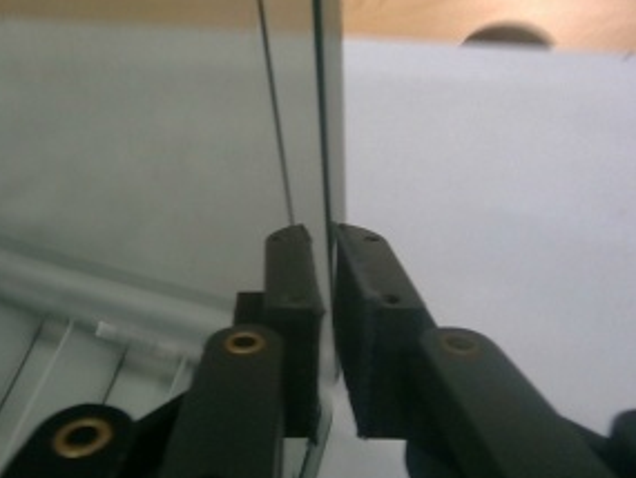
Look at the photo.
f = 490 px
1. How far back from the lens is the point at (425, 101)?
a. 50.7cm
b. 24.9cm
b.
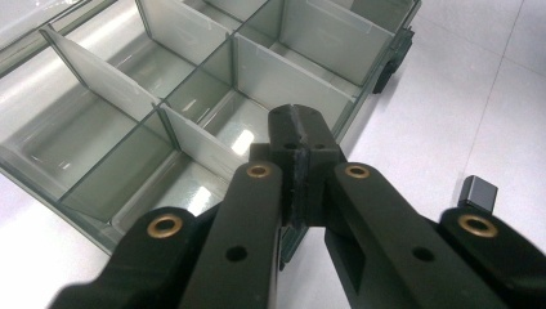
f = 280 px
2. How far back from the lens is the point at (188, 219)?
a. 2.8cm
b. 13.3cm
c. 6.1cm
c.
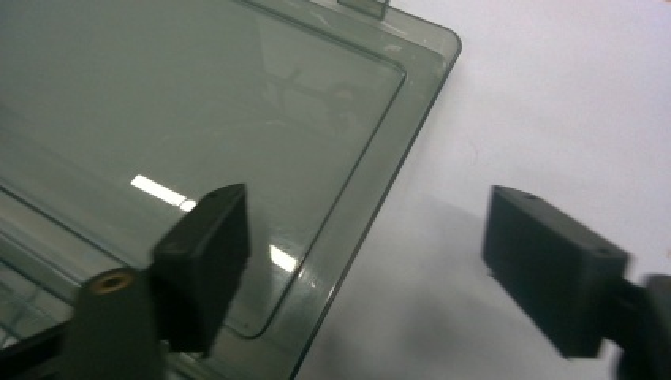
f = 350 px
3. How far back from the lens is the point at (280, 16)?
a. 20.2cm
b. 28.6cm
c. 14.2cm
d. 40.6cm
c.
